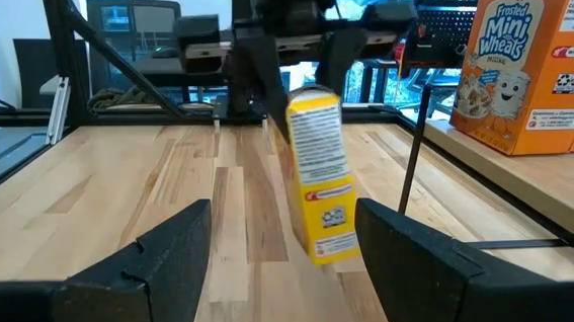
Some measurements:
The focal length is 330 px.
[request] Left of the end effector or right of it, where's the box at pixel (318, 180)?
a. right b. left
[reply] a
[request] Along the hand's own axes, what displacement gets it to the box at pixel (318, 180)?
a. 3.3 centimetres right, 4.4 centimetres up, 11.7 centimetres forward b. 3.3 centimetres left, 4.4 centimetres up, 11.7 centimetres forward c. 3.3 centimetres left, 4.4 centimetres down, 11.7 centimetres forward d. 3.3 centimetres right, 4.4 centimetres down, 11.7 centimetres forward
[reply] d
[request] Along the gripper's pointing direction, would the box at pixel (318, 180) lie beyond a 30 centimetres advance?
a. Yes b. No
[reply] b
